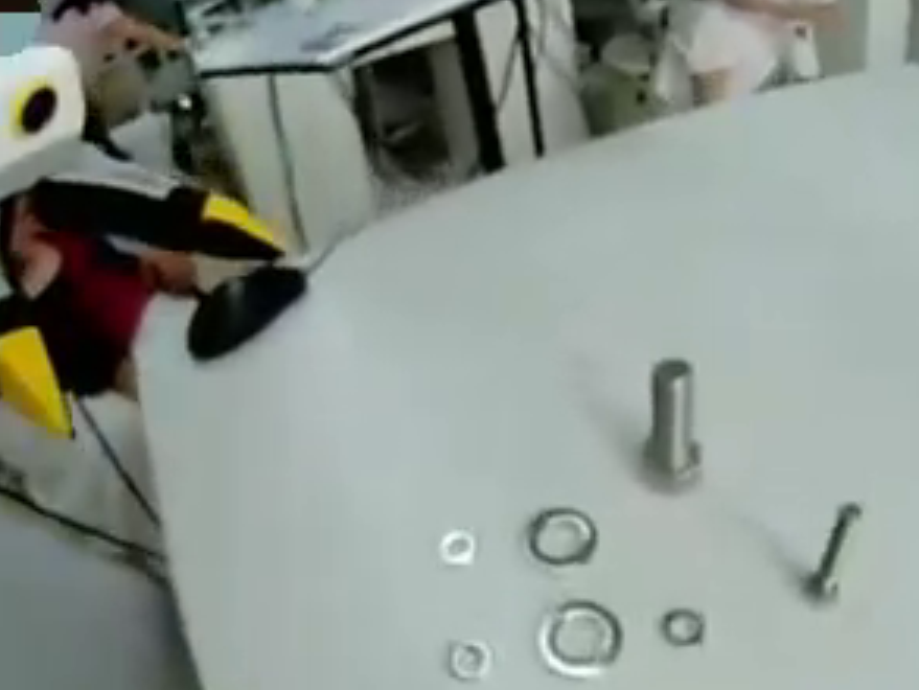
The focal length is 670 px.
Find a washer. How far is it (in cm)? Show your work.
Location: (578, 631)
Edge pixels: (539, 631), (619, 647)
Apparent size = √((619 − 539)² + (647 − 631)²) = 82 px
Actual size ≈ 3.4 cm
Depth = focal length × actual size / apparent size = 670 × 3.4 / 82 = 27.8 cm
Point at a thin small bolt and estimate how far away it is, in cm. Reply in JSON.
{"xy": [823, 584], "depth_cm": 25.6}
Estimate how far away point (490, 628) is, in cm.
28.0
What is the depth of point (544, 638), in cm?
27.3
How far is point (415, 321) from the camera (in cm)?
44.9
